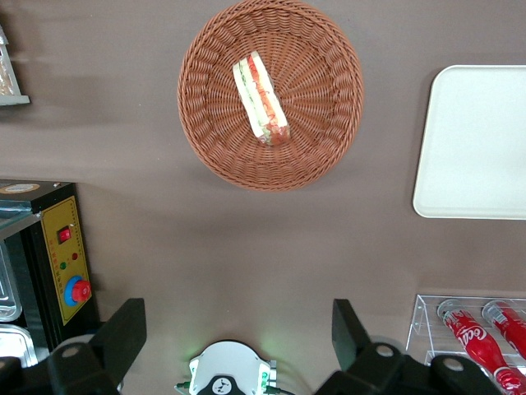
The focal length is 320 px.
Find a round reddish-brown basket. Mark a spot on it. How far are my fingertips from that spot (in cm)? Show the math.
Where the fingertips would meet: pixel (241, 304), depth ≈ 16.3 cm
Round reddish-brown basket: pixel (309, 58), depth ≈ 51.5 cm
Forward = object depth - fingertip depth = 51.5 - 16.3 = 35.2 cm
Right of the fingertips ≈ 8.4 cm
Down from the fingertips ≈ -28.5 cm
Total distance = sqrt(forward^2 + right^2 + down^2) = sqrt(35.2^2 + 8.4^2 + (-28.5)^2) = 46.1 cm
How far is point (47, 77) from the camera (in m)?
0.557
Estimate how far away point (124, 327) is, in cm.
12.7
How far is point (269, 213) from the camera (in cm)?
62.1
